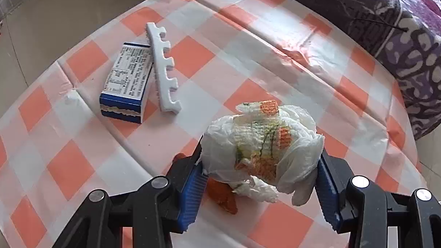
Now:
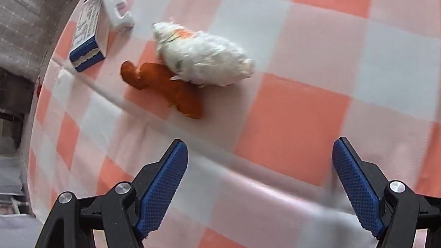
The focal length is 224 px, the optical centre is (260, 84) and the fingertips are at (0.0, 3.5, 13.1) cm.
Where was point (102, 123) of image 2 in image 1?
[130, 183]
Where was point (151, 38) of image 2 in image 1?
[196, 137]
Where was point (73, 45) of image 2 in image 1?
[106, 87]
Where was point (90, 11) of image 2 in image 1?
[134, 65]
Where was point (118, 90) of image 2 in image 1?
[157, 165]
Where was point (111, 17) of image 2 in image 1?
[163, 98]
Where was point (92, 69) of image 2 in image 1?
[121, 124]
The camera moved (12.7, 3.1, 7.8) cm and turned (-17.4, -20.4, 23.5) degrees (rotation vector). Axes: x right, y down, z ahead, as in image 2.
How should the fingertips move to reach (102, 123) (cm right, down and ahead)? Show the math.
In image 1: (130, 183)
Lens distortion: too large to triangulate
Depth ≈ 16.9 cm
Right of the camera ≈ -14.8 cm
Down from the camera ≈ 3.6 cm
Offset = (right, down, depth) - fingertips = (-14.8, 3.6, 16.9) - (0.0, 3.5, 13.1) = (-14.8, 0.1, 3.8) cm
Between the fingers? no
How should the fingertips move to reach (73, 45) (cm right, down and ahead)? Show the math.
In image 1: (106, 87)
Lens distortion: too large to triangulate
Depth ≈ 19.2 cm
Right of the camera ≈ -22.1 cm
Down from the camera ≈ -4.6 cm
Offset = (right, down, depth) - fingertips = (-22.1, -4.6, 19.2) - (0.0, 3.5, 13.1) = (-22.1, -8.1, 6.1) cm
Between the fingers? no
